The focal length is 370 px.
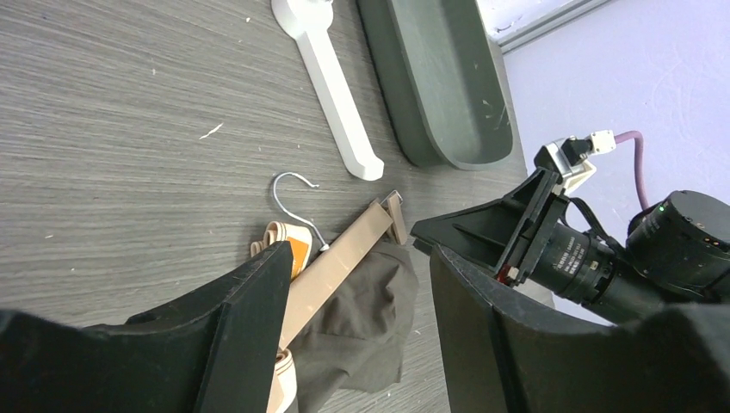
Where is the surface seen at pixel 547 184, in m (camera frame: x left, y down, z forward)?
(-0.149, -0.020, 0.304)

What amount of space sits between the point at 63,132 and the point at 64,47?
57 mm

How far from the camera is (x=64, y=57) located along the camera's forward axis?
0.231 m

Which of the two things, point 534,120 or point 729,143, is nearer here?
point 729,143

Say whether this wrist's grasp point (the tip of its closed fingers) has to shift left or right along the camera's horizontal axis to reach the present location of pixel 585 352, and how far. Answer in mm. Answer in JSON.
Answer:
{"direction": "right", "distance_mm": 30}

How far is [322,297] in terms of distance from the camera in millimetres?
293

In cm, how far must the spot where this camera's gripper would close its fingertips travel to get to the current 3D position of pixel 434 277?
3.1

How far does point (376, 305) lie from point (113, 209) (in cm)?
20.6

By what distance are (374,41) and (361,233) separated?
0.803ft

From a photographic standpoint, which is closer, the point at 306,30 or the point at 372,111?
the point at 306,30

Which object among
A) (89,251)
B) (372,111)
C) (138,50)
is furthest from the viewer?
(372,111)

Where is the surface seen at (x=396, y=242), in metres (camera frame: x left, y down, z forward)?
(-0.035, 0.036, 0.407)

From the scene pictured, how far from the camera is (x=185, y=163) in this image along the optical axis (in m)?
0.272

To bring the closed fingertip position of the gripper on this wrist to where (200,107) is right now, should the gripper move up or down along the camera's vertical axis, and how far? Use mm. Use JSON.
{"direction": "up", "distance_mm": 97}

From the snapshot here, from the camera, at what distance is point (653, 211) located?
0.283 metres

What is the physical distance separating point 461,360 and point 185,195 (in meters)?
0.235

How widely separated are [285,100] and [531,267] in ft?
0.860

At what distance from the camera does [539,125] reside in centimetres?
81.4

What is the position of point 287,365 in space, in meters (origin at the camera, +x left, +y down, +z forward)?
(0.054, 0.109, 0.258)

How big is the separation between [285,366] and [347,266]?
98mm

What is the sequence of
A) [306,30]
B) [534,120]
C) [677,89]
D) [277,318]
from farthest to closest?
[534,120], [677,89], [306,30], [277,318]

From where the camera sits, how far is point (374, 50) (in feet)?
1.483

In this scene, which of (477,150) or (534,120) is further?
(534,120)

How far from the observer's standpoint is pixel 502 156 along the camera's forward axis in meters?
0.564

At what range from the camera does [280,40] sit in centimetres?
36.3

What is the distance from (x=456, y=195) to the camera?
545 millimetres

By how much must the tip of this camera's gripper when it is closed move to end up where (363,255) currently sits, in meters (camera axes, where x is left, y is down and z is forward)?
(-0.001, 0.025, 0.194)
